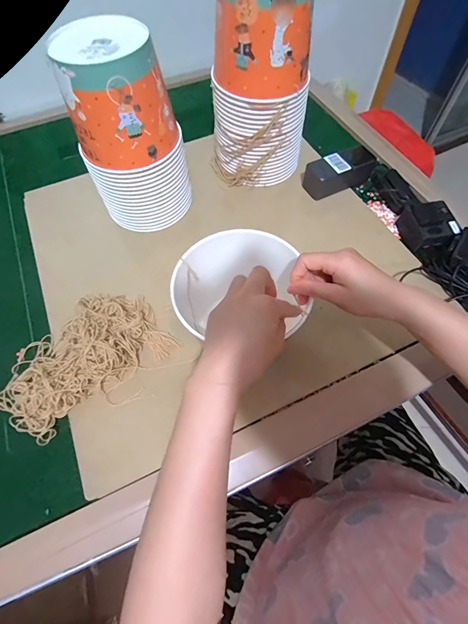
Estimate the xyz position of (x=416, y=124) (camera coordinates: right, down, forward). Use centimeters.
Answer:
(126.8, -130.6, 221.9)

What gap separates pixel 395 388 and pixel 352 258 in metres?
0.24

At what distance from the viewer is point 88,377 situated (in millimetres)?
441

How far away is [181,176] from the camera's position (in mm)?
548

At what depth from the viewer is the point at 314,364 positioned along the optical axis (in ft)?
1.61

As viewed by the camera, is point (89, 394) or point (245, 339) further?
point (89, 394)

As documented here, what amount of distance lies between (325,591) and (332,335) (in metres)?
0.30

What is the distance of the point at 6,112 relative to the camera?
794mm

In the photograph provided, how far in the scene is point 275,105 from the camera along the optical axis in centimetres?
50.2

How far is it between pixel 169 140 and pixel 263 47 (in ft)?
0.59

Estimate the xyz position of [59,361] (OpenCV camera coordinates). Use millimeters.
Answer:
(-251, 71, 457)

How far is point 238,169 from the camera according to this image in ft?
2.00

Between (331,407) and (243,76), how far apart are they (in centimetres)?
51.0

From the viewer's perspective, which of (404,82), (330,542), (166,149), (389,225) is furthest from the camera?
(404,82)

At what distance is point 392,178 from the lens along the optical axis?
62.4 cm

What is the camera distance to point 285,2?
1.341 ft

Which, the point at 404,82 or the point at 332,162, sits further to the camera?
the point at 404,82

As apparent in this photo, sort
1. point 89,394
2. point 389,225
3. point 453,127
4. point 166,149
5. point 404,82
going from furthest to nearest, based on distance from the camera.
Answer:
1. point 404,82
2. point 453,127
3. point 389,225
4. point 166,149
5. point 89,394

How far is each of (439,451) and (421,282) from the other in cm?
89.6

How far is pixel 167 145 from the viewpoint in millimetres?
491

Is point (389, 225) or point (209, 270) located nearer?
point (209, 270)

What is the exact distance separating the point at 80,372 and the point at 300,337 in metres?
0.32

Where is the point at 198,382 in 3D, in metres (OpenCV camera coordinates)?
(-0.030, 0.059, 0.267)
